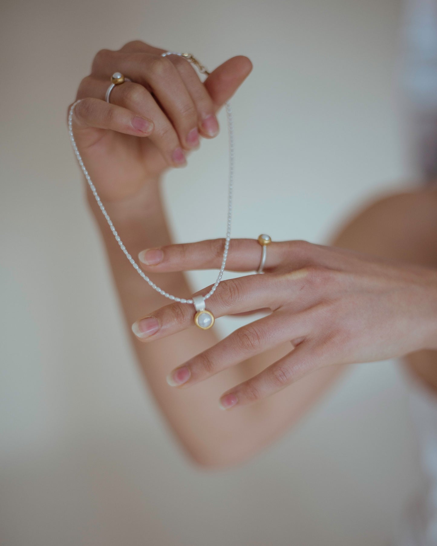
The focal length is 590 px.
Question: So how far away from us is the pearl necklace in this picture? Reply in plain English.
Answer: By my estimate, the pearl necklace is 35.1 cm from the camera.

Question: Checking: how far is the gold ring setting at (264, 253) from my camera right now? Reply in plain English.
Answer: The range from the camera to the gold ring setting at (264, 253) is 38.9 cm.

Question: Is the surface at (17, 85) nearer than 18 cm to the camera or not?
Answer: No.

